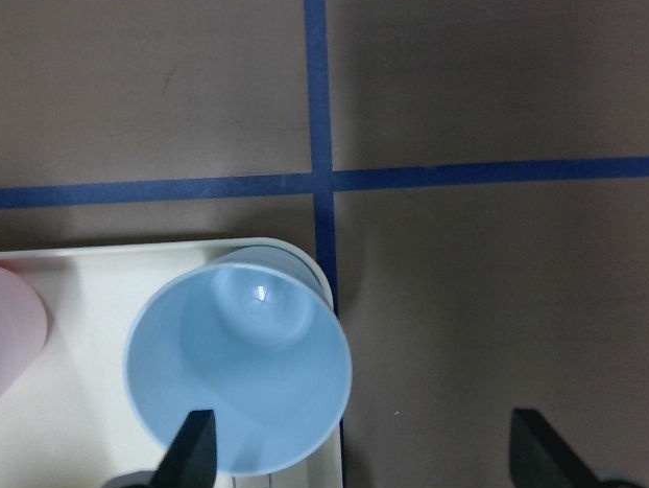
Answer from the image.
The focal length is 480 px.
The surface at (482, 64) from the surface at (292, 113), distance? Round it.
9 centimeters
Find the distance between the surface at (246, 386) and the camera. Round it.
22 centimeters
Give the depth of the surface at (187, 99) relative to the camera. Round it.
23 centimeters
Which object, the surface at (499, 444) or the surface at (292, 113), has more distance to the camera?
the surface at (499, 444)
How far does the surface at (482, 64) lie from the point of view of this shot? Round it.
23 centimeters
How far is the surface at (56, 237) from where the picture was taken? Round it.
24 centimeters
In this picture, how far from the camera is the surface at (243, 44)? Round it.
22 centimeters
Tell me the distance between the surface at (499, 444) and the surface at (243, 44). Round it.
25 centimeters
